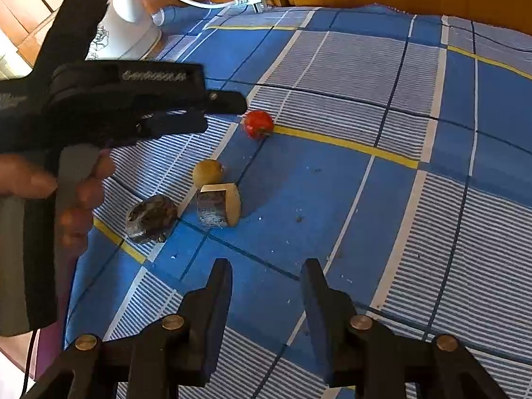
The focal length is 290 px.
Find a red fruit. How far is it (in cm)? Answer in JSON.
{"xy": [257, 124], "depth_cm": 24.0}
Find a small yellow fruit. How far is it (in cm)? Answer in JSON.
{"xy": [207, 173], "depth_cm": 22.7}
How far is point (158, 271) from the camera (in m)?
0.22
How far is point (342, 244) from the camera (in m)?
0.19
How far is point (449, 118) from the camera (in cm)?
20.0
